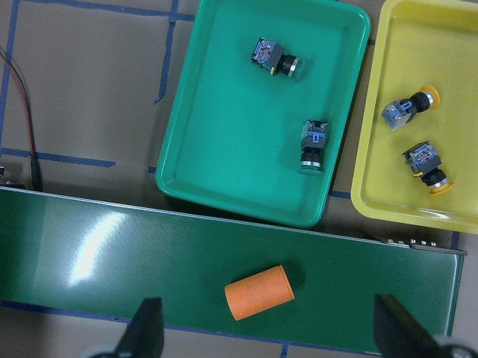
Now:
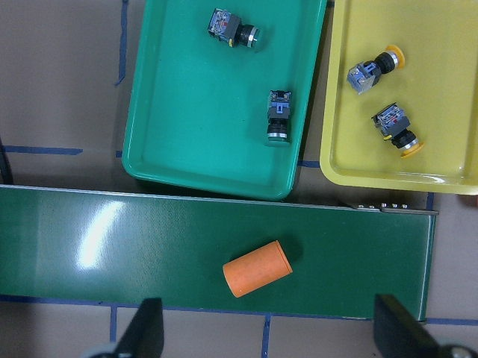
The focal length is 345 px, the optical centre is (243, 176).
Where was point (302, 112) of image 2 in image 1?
[337, 143]
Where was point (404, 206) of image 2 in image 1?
[433, 244]
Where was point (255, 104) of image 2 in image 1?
[290, 132]
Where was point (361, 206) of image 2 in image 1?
[390, 241]
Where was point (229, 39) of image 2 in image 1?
[271, 68]
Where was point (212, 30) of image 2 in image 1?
[256, 57]
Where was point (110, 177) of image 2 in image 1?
[140, 192]
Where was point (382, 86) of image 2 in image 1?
[415, 124]
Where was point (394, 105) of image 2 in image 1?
[427, 143]
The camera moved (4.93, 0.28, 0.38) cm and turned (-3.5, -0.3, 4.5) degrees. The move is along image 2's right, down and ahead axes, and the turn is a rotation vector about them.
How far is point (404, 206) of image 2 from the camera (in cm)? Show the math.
Same point in image 1: (433, 244)
Lens distortion: small
Corrected for the turn = (433, 244) rotated by (3.5, 0.3, -4.5) degrees = (438, 207)
Shift in x = 438 - 404 = 34 px
Pixels from centre = 438 - 243 = 195 px
Depth = (focal length × move right - pixels from centre × move ahead) / shift = (345 × 4.93 - 195 × 0.38) / 34 = (1700.85 - 74.1) / 34 = 1626.75 / 34 = 47.8 cm
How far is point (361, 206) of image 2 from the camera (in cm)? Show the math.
Same point in image 1: (390, 241)
Lens distortion: small
Corrected for the turn = (390, 241) rotated by (3.5, 0.3, -4.5) degrees = (395, 208)
Shift in x = 395 - 361 = 34 px
Pixels from centre = 395 - 243 = 152 px
Depth = (focal length × move right - pixels from centre × move ahead) / shift = (345 × 4.93 - 152 × 0.38) / 34 = (1700.85 - 57.76) / 34 = 1643.09 / 34 = 48.3 cm
